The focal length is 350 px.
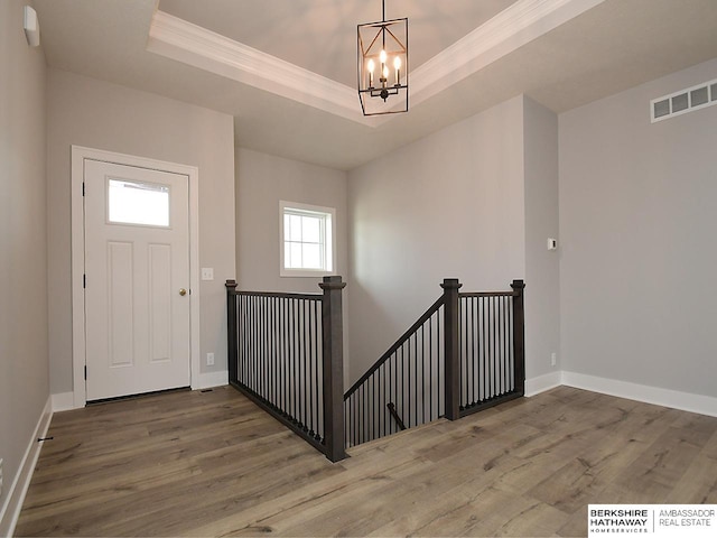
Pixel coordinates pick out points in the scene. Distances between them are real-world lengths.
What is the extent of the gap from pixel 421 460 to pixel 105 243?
3081mm

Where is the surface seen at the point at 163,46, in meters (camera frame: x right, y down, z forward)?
(-1.52, -1.73, 2.75)

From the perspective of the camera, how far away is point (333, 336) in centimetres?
209

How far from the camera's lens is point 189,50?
2.86m

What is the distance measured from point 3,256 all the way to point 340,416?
1812 mm

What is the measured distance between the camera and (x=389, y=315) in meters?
4.88

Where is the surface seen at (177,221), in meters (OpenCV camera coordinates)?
(-1.76, -0.46, 3.43)

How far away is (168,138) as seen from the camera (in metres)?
3.39

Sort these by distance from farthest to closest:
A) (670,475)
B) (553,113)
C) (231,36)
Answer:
(553,113), (231,36), (670,475)

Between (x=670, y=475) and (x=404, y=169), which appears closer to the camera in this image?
(x=670, y=475)

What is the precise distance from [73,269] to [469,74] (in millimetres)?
3738

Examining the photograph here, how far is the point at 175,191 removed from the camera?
3.42 m

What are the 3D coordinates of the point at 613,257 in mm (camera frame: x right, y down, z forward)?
(2387, -110, 3303)

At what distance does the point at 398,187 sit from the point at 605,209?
2.36m

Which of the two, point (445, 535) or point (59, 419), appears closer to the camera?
point (445, 535)

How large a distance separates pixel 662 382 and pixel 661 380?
2 cm

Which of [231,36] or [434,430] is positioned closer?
[434,430]

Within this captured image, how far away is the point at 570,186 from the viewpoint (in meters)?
3.59

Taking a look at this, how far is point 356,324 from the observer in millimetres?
5531

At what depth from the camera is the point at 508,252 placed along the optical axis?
11.3 ft

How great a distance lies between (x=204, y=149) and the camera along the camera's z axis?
11.8ft

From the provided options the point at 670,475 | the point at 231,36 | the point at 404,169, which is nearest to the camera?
the point at 670,475

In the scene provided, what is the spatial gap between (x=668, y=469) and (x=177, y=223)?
4.07 m
